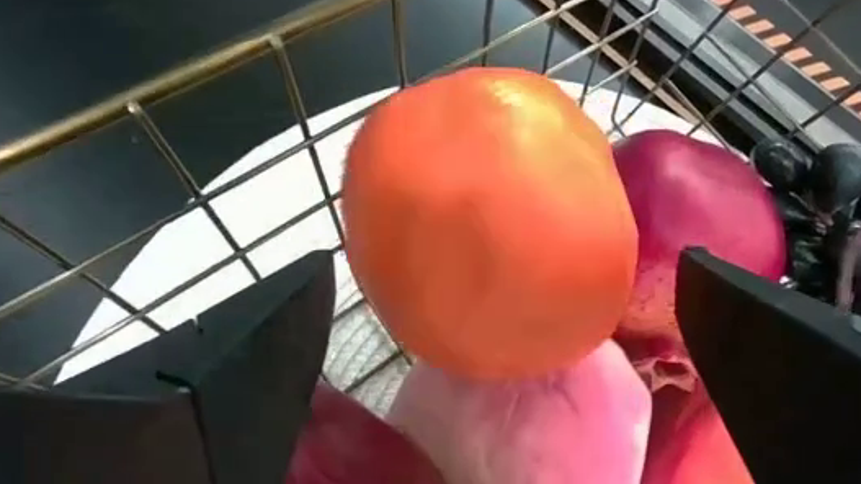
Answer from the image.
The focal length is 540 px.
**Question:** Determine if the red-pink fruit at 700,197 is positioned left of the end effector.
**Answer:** No.

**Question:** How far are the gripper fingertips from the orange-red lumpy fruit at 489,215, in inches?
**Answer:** The fingertips are 0.6 in from the orange-red lumpy fruit at 489,215.

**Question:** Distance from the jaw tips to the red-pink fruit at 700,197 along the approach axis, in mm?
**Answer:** Something like 58 mm.

